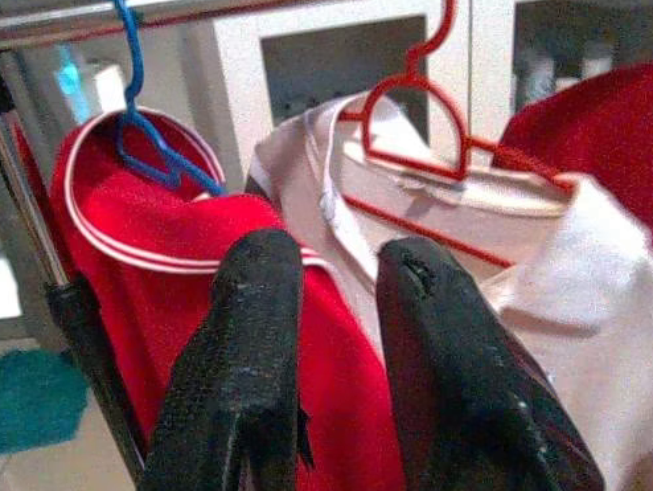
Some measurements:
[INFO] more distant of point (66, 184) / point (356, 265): Point (356, 265)
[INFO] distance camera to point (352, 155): 35 cm
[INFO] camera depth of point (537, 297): 29 cm
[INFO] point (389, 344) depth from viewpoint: 9 cm
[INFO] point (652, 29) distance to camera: 86 cm
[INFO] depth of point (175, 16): 27 cm
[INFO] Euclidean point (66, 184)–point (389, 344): 26 cm
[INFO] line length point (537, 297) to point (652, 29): 79 cm
